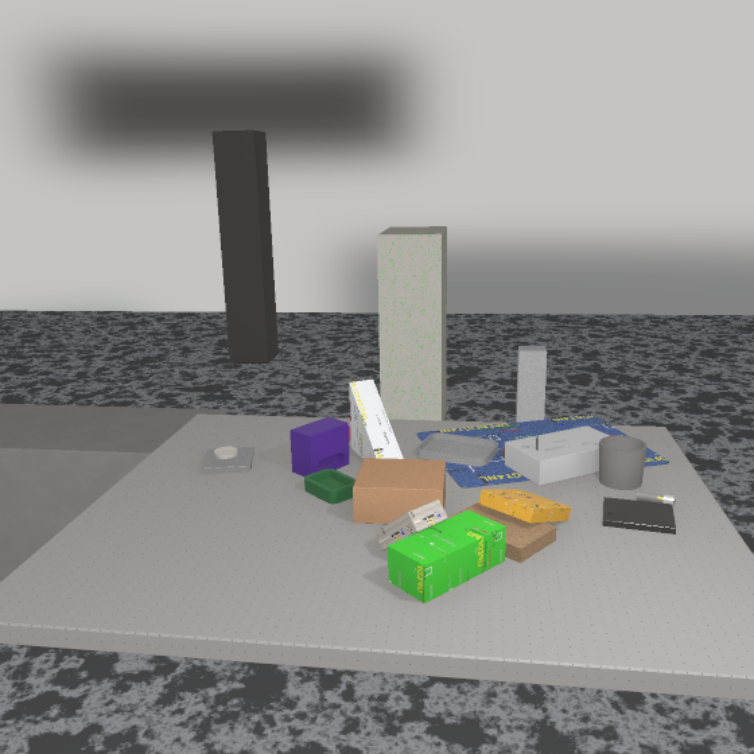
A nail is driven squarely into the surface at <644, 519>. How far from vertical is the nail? 2°
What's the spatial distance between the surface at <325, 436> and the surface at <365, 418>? 89 millimeters
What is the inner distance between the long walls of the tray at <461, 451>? 90 millimeters
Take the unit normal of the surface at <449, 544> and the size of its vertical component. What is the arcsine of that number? 89°
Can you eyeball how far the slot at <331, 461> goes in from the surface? 14 millimeters
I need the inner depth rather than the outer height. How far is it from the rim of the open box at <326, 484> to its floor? 13 millimeters
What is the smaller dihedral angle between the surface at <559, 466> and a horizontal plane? 90°
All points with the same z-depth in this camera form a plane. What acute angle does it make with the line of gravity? 16°
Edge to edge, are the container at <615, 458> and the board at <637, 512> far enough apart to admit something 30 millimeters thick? yes
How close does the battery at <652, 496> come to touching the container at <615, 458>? 27 millimeters
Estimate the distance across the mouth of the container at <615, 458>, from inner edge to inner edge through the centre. 62 millimeters
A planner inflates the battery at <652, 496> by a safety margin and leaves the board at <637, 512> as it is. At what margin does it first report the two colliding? 8 millimeters
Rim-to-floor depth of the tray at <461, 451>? 12 millimeters
